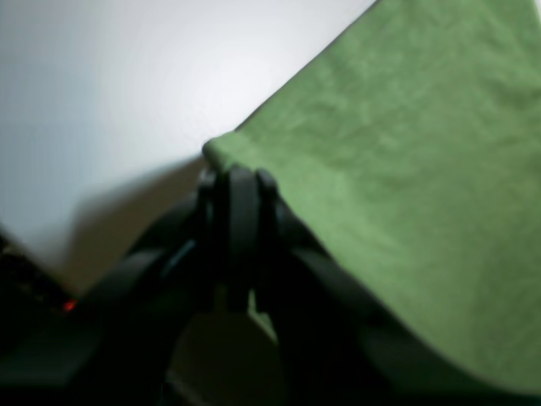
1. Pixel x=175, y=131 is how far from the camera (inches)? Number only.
6.3
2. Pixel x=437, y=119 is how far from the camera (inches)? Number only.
10.3
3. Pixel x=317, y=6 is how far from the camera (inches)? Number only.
8.3
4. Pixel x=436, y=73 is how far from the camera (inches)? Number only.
10.4
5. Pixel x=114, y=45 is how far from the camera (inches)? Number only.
5.7
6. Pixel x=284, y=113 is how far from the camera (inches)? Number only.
7.5
